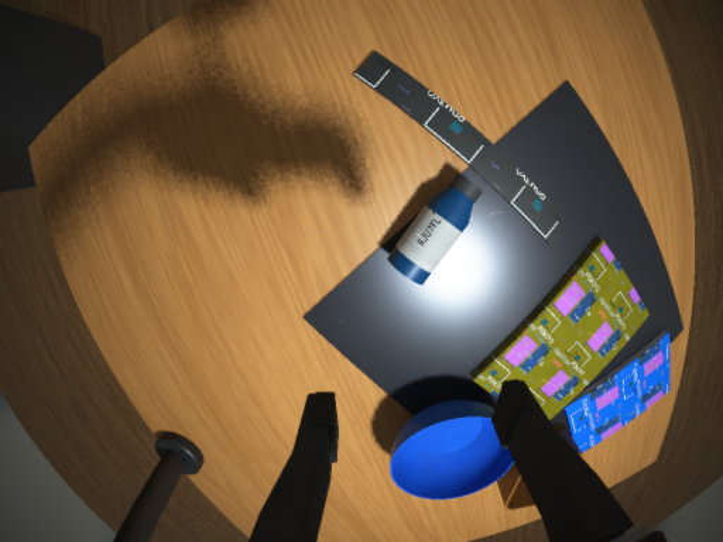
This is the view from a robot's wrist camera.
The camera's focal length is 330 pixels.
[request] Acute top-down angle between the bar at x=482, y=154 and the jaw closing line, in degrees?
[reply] 39 deg
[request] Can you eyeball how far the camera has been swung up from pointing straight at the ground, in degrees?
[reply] 17 deg
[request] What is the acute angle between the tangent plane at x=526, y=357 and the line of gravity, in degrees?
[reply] 90 deg
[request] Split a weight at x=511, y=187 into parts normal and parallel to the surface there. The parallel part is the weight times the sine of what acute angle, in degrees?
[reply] 0 deg
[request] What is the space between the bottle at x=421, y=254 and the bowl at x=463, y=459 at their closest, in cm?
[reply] 14.5 cm
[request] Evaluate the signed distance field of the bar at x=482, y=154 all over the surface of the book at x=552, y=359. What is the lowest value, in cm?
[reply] 4.4 cm
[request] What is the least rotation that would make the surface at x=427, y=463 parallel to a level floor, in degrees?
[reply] 47 deg
